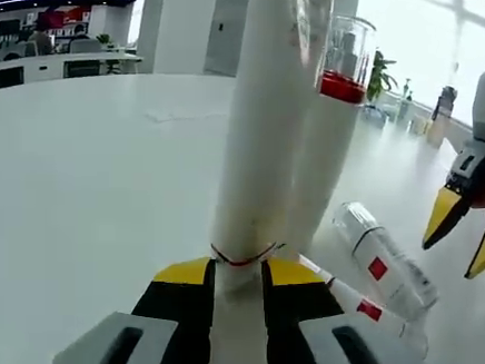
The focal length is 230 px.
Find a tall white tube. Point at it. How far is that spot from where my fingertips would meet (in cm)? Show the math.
Where the fingertips would meet: pixel (230, 240), depth ≈ 12.4 cm
Tall white tube: pixel (271, 92), depth ≈ 7.8 cm
Ahead = object depth - fingertip depth = 7.8 - 12.4 = -4.6 cm
Right of the fingertips ≈ 1.5 cm
Down from the fingertips ≈ -7.0 cm
Distance = √(ahead² + right² + down²) = √((-4.6)² + 1.5² + (-7.0)²) = 8.5 cm
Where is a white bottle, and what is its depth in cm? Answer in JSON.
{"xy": [345, 65], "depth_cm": 11.8}
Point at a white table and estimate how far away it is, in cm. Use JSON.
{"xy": [69, 170], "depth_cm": 20.7}
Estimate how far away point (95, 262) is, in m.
0.124
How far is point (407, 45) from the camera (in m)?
1.536
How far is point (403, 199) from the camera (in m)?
0.269
